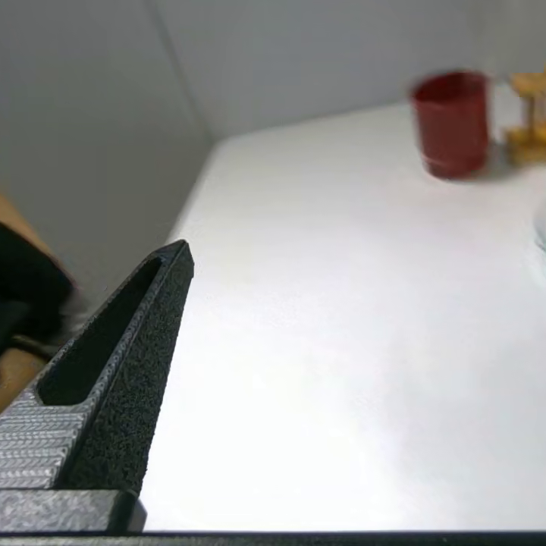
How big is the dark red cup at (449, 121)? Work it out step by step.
True size ~ 11.1 cm
Opposite edges: (448, 73), (451, 177)
Apparent size = sqrt((451 - 448)**2 + (177 - 73)**2) = 104 px
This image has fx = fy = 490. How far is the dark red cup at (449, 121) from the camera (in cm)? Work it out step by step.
Distance from the camera = focal length * true size / apparent size = 490 * 11.1 / 104 = 52.3 cm
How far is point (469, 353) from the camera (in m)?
0.354
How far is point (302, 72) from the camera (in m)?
0.685
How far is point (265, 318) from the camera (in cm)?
43.3
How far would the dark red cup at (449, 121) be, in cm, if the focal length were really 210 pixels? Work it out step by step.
Distance from the camera = focal length * true size / apparent size = 210 * 11.1 / 104 = 22.4 cm
